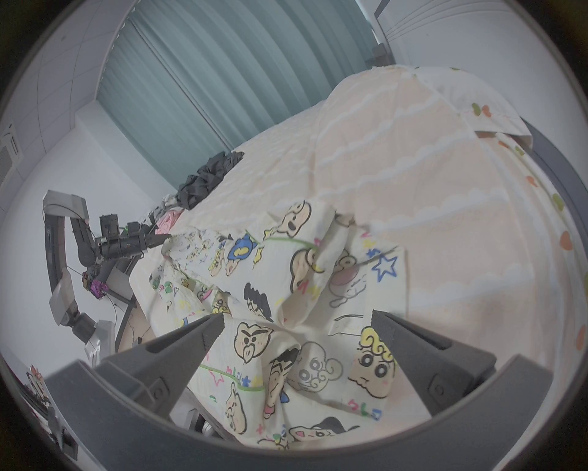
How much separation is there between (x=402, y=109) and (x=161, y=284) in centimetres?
59.6

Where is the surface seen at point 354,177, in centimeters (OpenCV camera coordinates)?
(8.2, -7.8, 19.8)

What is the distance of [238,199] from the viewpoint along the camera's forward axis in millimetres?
406

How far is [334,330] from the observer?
4.54 inches

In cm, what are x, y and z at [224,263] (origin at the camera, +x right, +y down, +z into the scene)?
(-9.3, 3.7, 20.1)

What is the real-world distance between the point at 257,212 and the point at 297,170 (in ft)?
0.386

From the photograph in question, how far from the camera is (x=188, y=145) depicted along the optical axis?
64.78 inches

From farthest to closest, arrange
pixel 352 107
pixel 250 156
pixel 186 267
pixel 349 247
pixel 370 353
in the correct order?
pixel 250 156 → pixel 186 267 → pixel 352 107 → pixel 349 247 → pixel 370 353

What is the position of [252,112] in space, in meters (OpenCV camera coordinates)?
(-0.401, -1.187, 1.264)

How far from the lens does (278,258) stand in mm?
126

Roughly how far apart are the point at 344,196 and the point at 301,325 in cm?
15.6

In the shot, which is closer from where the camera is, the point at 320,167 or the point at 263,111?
the point at 320,167

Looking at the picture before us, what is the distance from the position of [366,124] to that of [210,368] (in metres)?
0.383

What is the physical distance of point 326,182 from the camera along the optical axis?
226mm

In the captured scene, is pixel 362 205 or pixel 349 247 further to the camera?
pixel 362 205

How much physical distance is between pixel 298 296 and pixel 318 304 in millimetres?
31

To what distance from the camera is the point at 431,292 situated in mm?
91

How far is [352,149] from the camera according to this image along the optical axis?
216mm

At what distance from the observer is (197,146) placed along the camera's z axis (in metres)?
1.659

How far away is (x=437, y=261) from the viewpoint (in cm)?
10.0

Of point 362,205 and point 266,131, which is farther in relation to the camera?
point 266,131

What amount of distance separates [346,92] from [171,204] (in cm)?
101.5

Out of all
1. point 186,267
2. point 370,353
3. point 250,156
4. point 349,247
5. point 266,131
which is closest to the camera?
point 370,353
